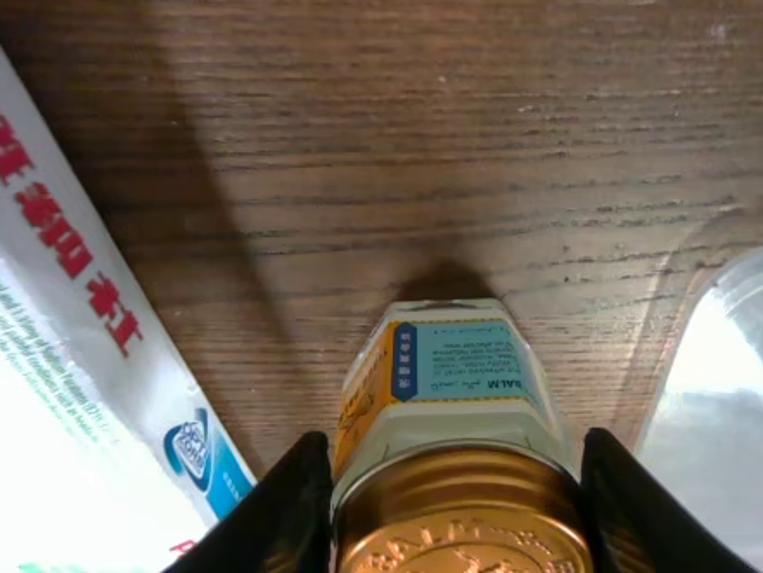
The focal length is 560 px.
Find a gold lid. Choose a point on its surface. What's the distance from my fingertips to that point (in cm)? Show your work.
Where the fingertips would meet: pixel (456, 461), depth ≈ 9.5 cm
Gold lid: pixel (464, 509), depth ≈ 7.3 cm
Forward = object depth - fingertip depth = 7.3 - 9.5 = -2.2 cm
Right of the fingertips ≈ 0.1 cm
Down from the fingertips ≈ -0.2 cm
Distance = √(forward² + right² + down²) = √((-2.2)² + 0.1² + (-0.2)²) = 2.2 cm
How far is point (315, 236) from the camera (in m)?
0.110
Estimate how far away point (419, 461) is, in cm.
7.7
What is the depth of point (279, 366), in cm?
12.5
